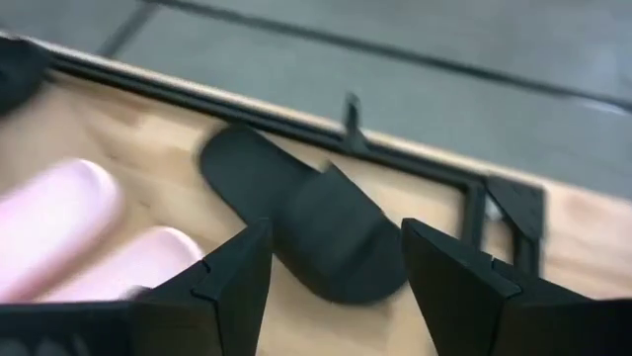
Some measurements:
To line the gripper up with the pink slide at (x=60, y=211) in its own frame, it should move 9.0 inches to the left and 2.7 inches down.
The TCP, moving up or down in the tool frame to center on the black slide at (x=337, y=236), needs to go 3.6 inches down.
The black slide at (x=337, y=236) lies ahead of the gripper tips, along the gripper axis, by 5.8 inches.
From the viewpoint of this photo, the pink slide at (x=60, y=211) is 10.8 inches away.
